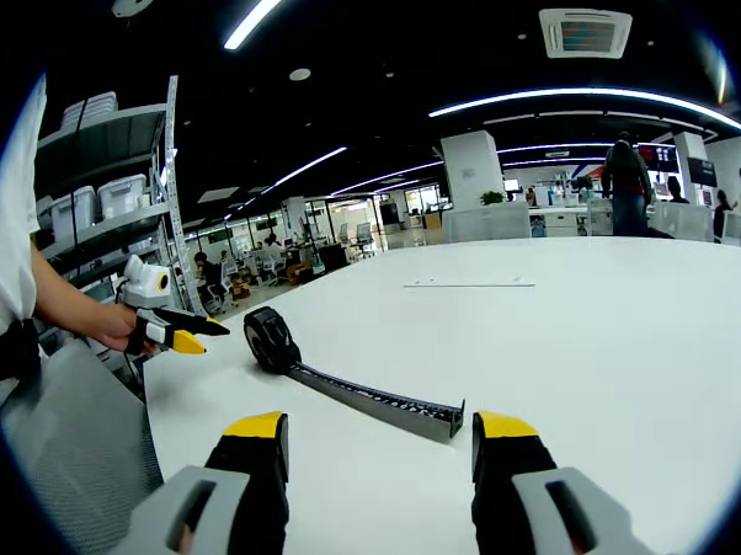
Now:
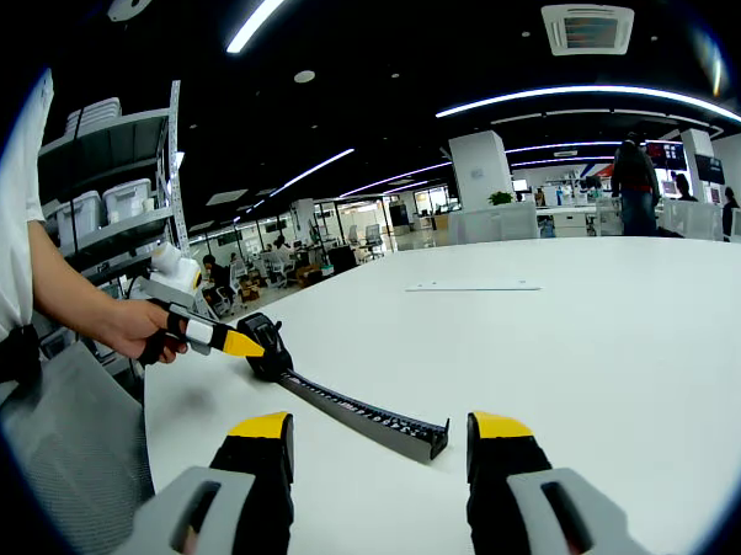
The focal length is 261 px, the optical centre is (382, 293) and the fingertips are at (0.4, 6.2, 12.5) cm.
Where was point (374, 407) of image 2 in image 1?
[390, 394]
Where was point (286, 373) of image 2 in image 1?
[295, 366]
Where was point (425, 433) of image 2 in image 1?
[443, 414]
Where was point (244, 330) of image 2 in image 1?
[252, 323]
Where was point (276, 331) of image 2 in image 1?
[284, 324]
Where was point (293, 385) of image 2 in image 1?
[303, 377]
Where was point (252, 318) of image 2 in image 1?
[260, 311]
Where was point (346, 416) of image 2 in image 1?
[361, 403]
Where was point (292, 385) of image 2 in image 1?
[302, 377]
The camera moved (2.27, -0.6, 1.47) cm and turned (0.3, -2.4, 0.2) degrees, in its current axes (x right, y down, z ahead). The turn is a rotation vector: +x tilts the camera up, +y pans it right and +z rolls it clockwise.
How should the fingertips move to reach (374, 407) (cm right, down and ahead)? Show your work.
Same point in image 1: (390, 394)
Lens distortion: small
With the camera's turn undone = (390, 394) rotated by (-0.3, 2.4, -0.2) degrees = (401, 396)
Parallax in x = 401 − 374 = 27 px
Pixels from centre = 401 − 382 = 19 px
Depth = (focal length × move right − pixels from centre × move ahead) ÷ parallax = (261 × 2.27 − 19 × 1.47) ÷ 27 = (592.47 − 27.93) ÷ 27 = 564.54 ÷ 27 = 20.9 cm
Right of the camera ≈ -0.7 cm
Down from the camera ≈ 9.8 cm
From the fingertips = (right, down, depth) − fingertips = (-0.7, 9.8, 20.9) − (0.4, 6.2, 12.5) = (-1.1, 3.6, 8.4) cm
Would closing now pinch that exact spot? no
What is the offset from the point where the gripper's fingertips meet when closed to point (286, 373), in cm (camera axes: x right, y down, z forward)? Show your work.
Same point in image 1: (295, 366)
Lens distortion: too large to triangulate
Depth ≈ 31.0 cm
Right of the camera ≈ -12.4 cm
Down from the camera ≈ 10.4 cm
From the fingertips = (right, down, depth) − fingertips = (-12.4, 10.4, 31.0) − (0.4, 6.2, 12.5) = (-12.8, 4.2, 18.5) cm
Would closing now pinch that exact spot? no
